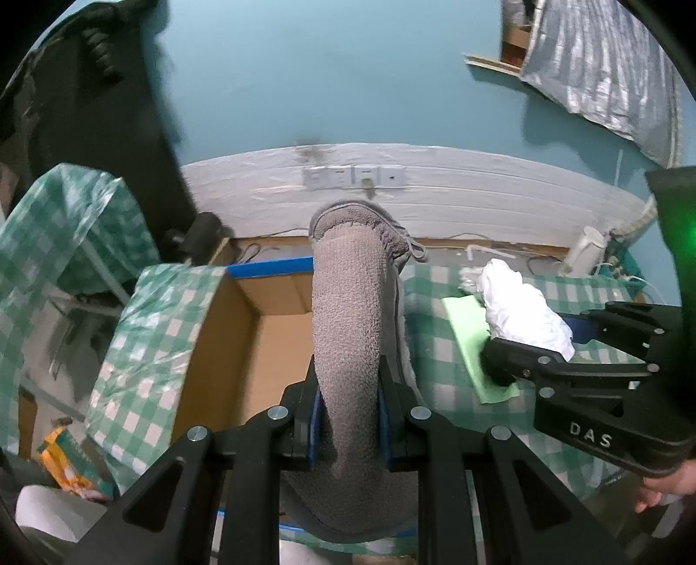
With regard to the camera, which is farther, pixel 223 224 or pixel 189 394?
pixel 223 224

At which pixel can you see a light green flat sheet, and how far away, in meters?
(473, 343), 0.355 meters

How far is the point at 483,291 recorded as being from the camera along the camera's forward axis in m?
0.168

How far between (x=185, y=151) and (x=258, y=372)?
35.23 inches

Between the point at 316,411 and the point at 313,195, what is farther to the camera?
the point at 313,195

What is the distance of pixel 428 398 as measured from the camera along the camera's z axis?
302 millimetres

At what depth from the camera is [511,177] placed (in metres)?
0.748

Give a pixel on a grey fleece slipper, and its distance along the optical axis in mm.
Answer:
(352, 313), 114 mm

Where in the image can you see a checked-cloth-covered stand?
[65, 226]

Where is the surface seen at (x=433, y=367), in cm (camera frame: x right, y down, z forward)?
(11.4, 9.8, 33.0)

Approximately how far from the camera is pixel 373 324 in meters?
0.115

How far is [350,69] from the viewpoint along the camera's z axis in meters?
0.559

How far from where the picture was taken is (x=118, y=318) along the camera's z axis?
1.923 ft

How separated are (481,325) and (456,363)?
0.253ft

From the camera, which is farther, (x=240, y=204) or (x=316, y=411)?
(x=240, y=204)

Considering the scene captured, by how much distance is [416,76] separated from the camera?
0.551 meters

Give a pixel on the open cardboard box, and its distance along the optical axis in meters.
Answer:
(226,343), 0.334 meters

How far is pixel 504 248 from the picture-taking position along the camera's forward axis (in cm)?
98.9

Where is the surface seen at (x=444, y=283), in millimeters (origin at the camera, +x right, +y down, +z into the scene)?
(162, -16, 419)

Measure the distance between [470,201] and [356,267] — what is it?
0.914 meters

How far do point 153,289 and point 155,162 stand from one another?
0.577m
